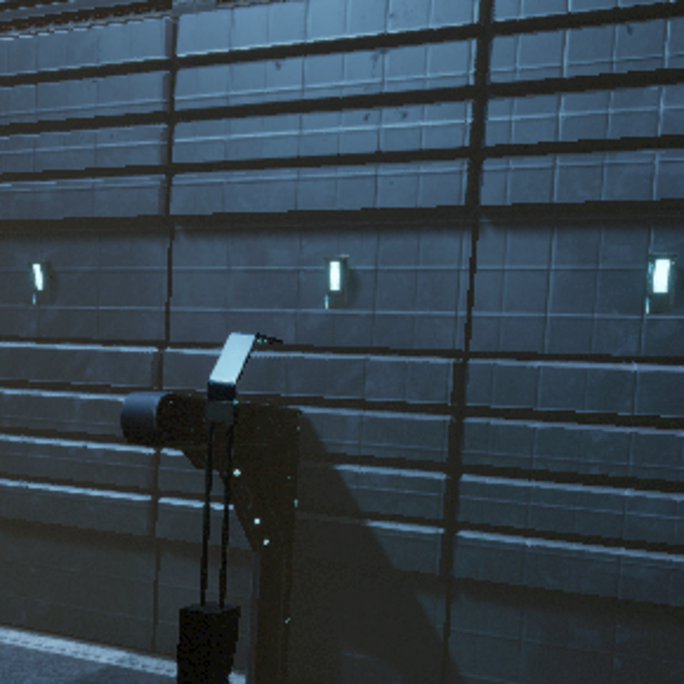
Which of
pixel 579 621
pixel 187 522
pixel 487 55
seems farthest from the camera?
pixel 187 522

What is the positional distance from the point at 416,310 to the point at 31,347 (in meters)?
8.21

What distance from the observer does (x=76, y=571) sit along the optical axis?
15685mm

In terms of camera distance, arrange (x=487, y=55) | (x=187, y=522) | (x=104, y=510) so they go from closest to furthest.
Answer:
(x=487, y=55) < (x=187, y=522) < (x=104, y=510)

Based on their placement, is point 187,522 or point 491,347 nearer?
point 491,347

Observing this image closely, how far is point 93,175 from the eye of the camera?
1650cm

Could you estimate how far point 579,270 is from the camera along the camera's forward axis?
1184 centimetres

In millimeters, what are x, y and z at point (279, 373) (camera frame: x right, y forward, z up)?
(-1019, 13841, -671)

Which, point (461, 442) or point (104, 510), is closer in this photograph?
point (461, 442)

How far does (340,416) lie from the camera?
43.2 ft

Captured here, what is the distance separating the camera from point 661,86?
454 inches

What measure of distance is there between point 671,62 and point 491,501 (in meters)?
7.02

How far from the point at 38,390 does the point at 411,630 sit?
9265mm

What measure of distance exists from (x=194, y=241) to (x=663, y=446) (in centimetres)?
934

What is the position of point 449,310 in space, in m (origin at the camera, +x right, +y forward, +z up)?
(1.84, 12.75, 0.45)

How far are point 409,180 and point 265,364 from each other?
4010 mm

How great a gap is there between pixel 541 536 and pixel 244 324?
667 cm

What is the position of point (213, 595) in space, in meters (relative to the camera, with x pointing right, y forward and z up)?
(-2.39, 14.13, -4.84)

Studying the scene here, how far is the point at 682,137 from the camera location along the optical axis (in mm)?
11252

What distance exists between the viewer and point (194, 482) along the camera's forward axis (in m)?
14.4

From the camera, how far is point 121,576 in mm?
15158

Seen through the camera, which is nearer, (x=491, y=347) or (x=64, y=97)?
(x=491, y=347)

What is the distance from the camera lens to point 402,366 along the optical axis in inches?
503
